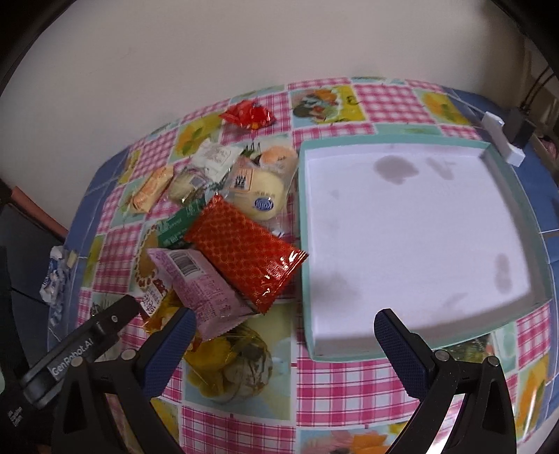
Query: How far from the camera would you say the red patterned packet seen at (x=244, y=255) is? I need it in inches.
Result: 7.2in
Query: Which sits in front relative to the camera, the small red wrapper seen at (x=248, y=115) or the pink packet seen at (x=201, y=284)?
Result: The pink packet
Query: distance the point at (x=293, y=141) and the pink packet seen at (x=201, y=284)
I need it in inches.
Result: 9.2in
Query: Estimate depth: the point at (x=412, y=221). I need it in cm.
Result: 19.2cm
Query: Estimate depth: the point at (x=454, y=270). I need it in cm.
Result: 16.1cm
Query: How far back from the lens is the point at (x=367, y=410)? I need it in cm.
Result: 13.4cm
